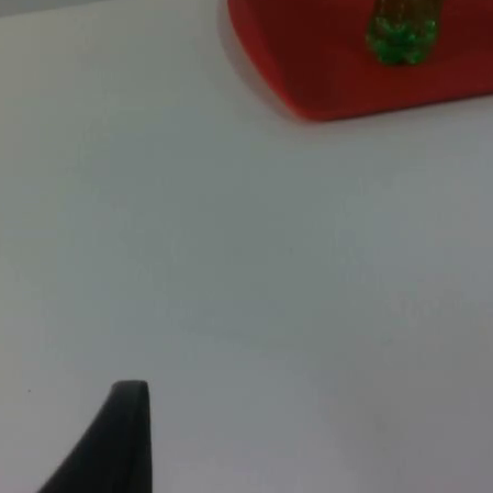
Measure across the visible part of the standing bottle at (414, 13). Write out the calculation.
Physical size ≈ 5.9 cm
Endpoints: (374, 5), (438, 19)
Size in pixels = sqrt((438 - 374)^2 + (19 - 5)^2) = 66 px
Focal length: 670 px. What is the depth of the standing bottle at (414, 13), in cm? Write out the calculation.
Distance from the camera = focal length * physical size / size in pixels = 670 * 5.9 / 66 = 59.9 cm
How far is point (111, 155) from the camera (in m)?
0.587
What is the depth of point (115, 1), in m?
0.744
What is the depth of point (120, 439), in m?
0.094
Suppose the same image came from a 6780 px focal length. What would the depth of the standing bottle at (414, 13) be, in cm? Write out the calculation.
Distance from the camera = focal length * physical size / size in pixels = 6780 * 5.9 / 66 = 606.1 cm
